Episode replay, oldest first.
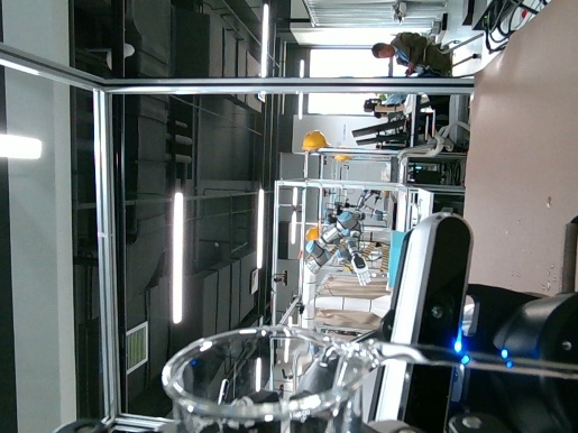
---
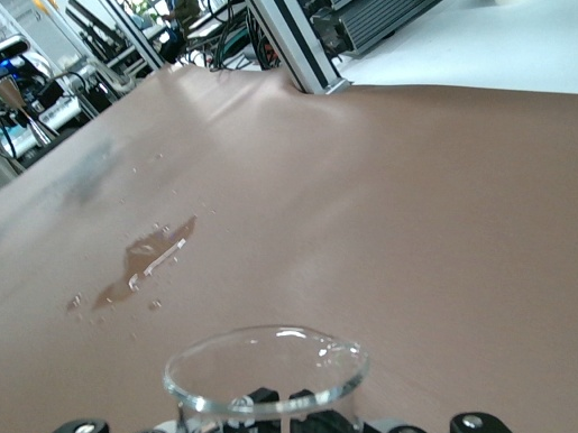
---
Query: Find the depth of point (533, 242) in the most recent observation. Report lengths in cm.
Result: It's roughly 22.0 cm from the lens.
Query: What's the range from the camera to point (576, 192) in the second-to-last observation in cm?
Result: About 54.3 cm.
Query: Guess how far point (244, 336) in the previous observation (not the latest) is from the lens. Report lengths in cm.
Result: Maybe 13.5 cm.
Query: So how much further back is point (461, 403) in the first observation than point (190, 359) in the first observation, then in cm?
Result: 8.7 cm behind.
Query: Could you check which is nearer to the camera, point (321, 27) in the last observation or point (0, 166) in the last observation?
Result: Point (321, 27) in the last observation.
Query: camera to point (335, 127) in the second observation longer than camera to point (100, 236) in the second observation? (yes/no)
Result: no
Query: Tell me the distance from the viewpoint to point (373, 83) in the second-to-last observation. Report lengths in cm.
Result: Depth: 124.7 cm.
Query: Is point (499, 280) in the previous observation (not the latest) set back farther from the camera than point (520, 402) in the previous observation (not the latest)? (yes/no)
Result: yes
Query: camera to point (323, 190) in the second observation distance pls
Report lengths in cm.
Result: 37.4 cm from the camera.
